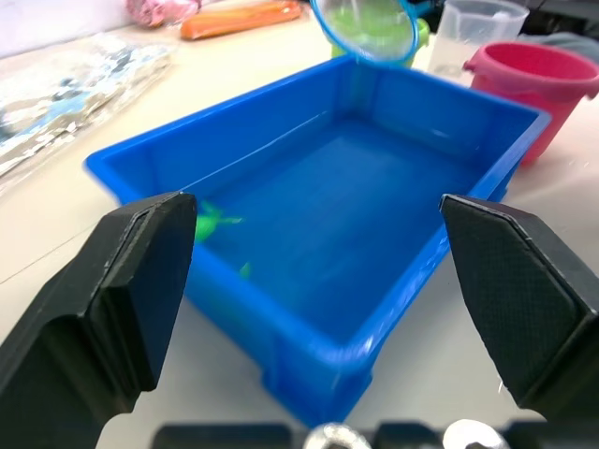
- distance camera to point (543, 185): 358 mm
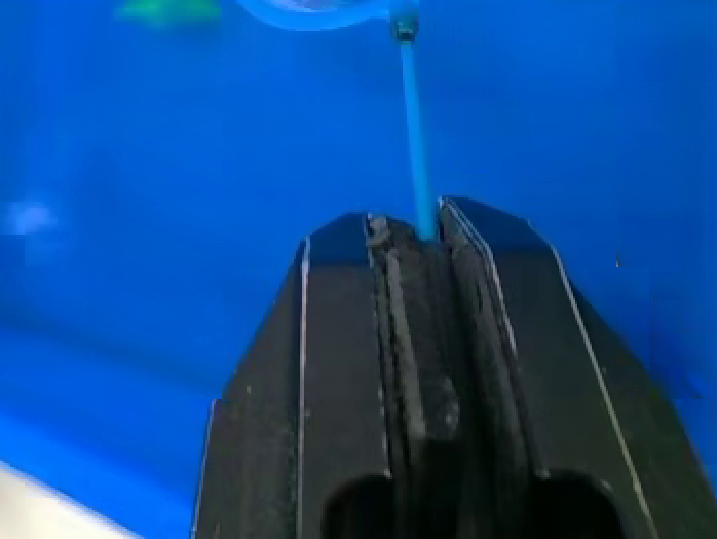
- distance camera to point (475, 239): 78 mm
